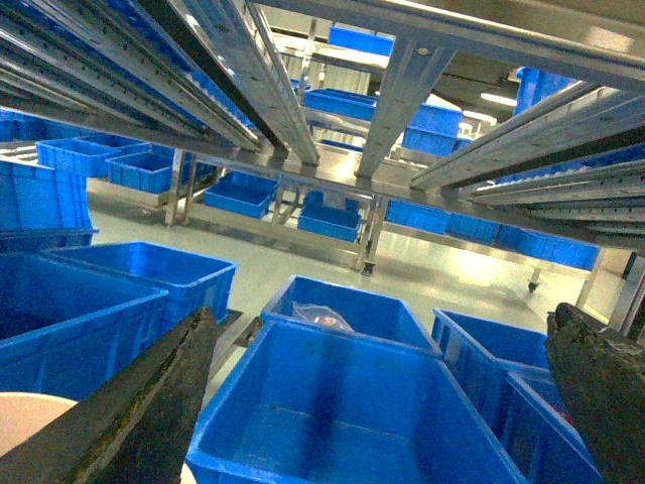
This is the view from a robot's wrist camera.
Q: Give me the depth of the empty crate located at x=343, y=425. Use cm. No need to be exact. Say it as you would aloud.
A: seventy-four centimetres
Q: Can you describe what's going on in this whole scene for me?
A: Many blue plastic crates sit on the floor and on metal racks in a bright indoor space. Silver metal bars stretch across the top of the view, and a large empty crate is in front with a clear plastic item visible in the one behind it. Two dark gripper fingers reach in from the lower left and right.
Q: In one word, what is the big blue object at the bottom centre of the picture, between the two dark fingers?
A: Crate
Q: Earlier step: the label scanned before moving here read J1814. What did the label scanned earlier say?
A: J1814
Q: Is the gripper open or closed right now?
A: Open, with its fingers wide apart
